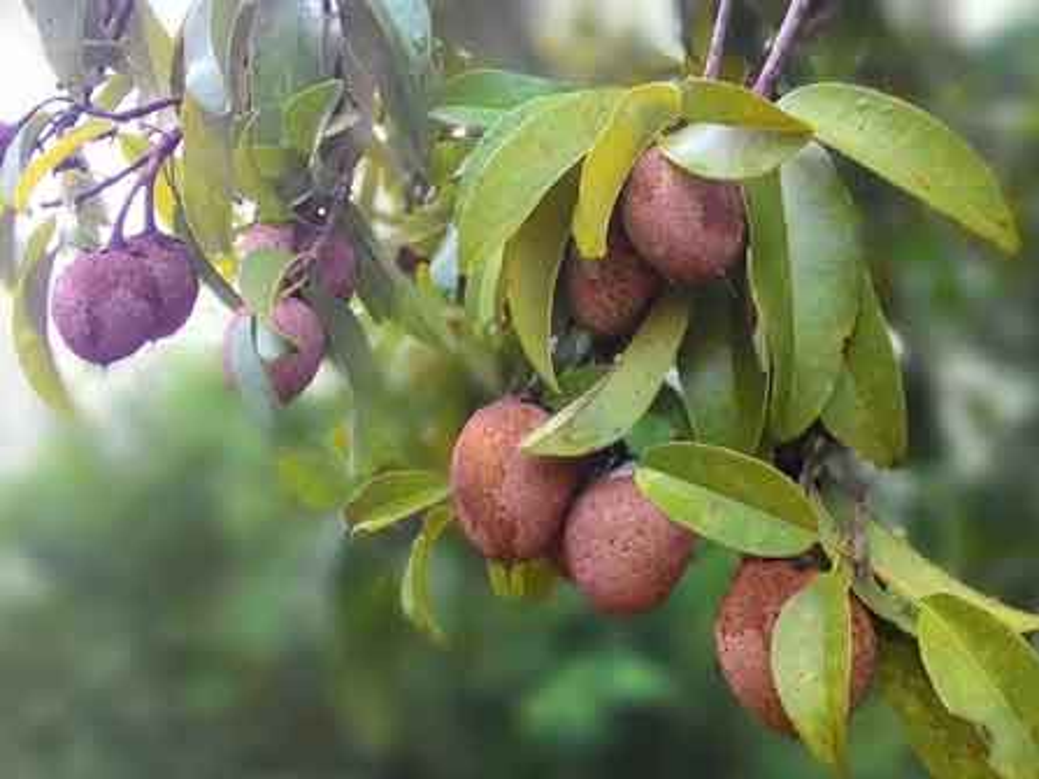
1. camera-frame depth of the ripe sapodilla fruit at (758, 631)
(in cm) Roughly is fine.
97cm.
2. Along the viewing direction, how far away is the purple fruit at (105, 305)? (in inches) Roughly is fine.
42in.
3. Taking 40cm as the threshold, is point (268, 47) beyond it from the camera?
Yes.
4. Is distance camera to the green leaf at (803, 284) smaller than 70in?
Yes.
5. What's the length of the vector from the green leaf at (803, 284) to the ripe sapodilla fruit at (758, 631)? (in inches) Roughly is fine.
5in.
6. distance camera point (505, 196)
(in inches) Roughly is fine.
37in.
